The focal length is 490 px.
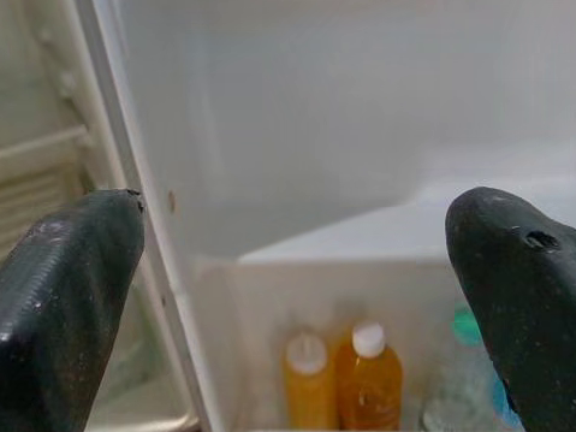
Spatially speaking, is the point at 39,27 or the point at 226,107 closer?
the point at 226,107

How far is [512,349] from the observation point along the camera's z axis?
0.269ft

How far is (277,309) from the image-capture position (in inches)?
18.85

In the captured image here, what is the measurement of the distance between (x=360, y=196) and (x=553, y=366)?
0.316 meters

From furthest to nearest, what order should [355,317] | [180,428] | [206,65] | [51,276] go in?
[180,428] > [355,317] > [206,65] > [51,276]

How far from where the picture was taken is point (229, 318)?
0.448 metres

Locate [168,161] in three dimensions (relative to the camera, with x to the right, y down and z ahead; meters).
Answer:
(-0.075, -0.034, 0.307)

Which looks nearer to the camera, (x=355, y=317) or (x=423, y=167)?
(x=423, y=167)

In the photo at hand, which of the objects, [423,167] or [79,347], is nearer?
[79,347]

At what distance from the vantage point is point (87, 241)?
0.239 feet

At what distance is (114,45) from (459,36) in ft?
0.695

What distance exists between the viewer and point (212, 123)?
346mm

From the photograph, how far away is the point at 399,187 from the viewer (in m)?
0.380

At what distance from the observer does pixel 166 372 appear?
650 mm

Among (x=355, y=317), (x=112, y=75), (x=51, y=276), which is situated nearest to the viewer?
(x=51, y=276)

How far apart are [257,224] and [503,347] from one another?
0.296m

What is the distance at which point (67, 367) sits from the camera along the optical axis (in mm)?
68

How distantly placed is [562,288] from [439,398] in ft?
1.633

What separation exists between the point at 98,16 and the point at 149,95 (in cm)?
5.0

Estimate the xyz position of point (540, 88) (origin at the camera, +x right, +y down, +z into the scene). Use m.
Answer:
(0.170, -0.086, 0.335)

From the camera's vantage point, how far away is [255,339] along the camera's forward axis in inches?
19.85

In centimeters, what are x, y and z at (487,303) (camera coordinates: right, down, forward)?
(3.5, 1.5, 8.9)

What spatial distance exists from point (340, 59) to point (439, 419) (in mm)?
390
